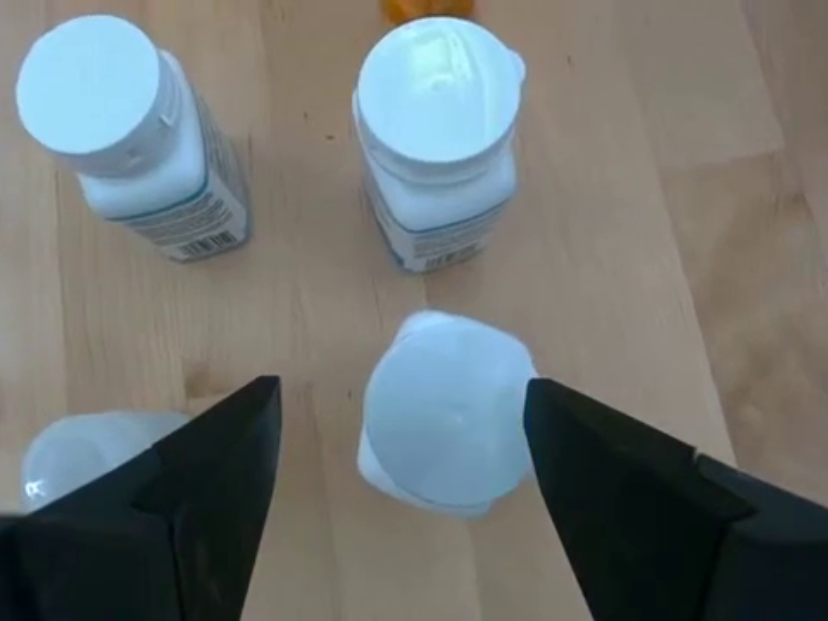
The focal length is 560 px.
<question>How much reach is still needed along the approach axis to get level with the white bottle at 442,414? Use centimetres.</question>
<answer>The gripper's remaining advance to be level with the white bottle at 442,414 is 0.6 cm.</answer>
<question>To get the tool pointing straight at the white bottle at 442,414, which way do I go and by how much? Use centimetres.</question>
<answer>In the plane at right angles to the fingers, the tool must move to align with the white bottle at 442,414 by 0.9 cm right and 0.6 cm down.</answer>
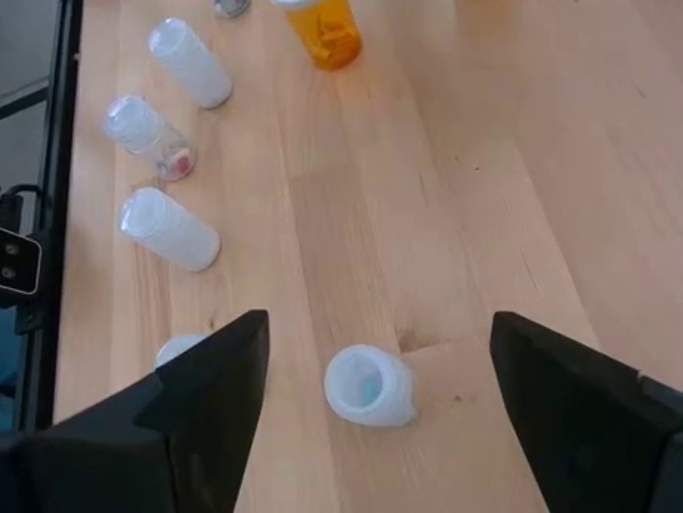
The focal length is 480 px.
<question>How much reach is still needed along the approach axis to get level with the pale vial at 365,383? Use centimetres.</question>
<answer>The gripper's remaining advance to be level with the pale vial at 365,383 is 7.2 cm.</answer>
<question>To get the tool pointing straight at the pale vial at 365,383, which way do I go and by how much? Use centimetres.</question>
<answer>In the plane at right angles to the fingers, the tool must move to align with the pale vial at 365,383 by 0.1 cm left and 6.8 cm down.</answer>
